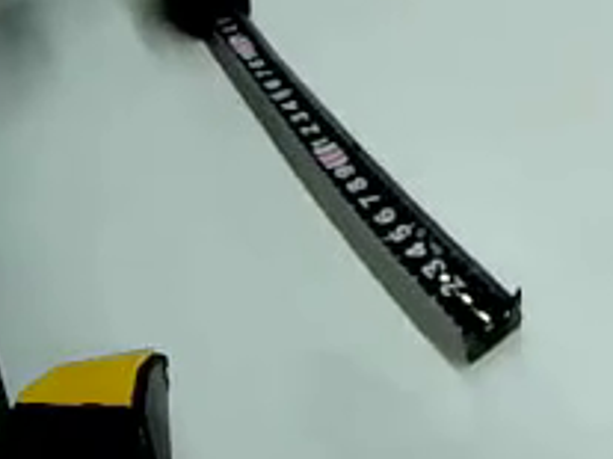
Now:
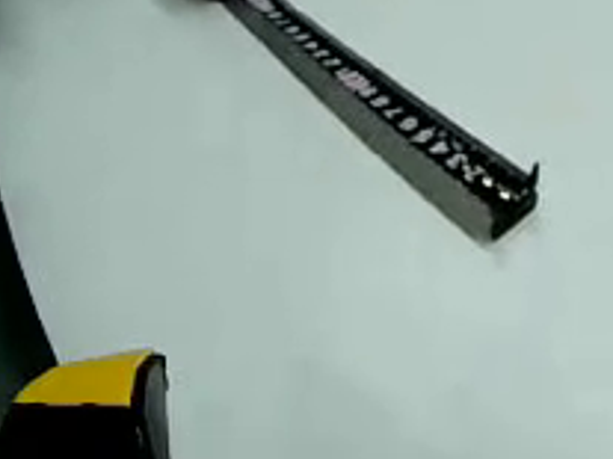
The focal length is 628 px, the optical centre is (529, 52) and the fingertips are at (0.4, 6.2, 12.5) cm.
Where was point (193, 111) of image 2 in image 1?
[172, 153]
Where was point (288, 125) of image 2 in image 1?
[264, 179]
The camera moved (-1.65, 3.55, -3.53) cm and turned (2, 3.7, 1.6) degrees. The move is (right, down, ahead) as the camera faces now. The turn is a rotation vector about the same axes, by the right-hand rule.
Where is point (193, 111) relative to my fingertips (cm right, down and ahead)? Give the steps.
Same point in image 1: (172, 153)
Lens distortion: too large to triangulate
Depth by eye: about 25.9 cm
Right of the camera: about -15.4 cm
Down from the camera: about 2.7 cm
Offset = (right, down, depth) - fingertips = (-15.4, 2.7, 25.9) - (0.4, 6.2, 12.5) = (-15.8, -3.5, 13.4) cm
Between the fingers? no
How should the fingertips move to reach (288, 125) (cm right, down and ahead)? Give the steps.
Same point in image 1: (264, 179)
Lens distortion: too large to triangulate
Depth by eye: about 25.4 cm
Right of the camera: about -10.3 cm
Down from the camera: about 3.1 cm
Offset = (right, down, depth) - fingertips = (-10.3, 3.1, 25.4) - (0.4, 6.2, 12.5) = (-10.7, -3.1, 12.9) cm
Between the fingers? no
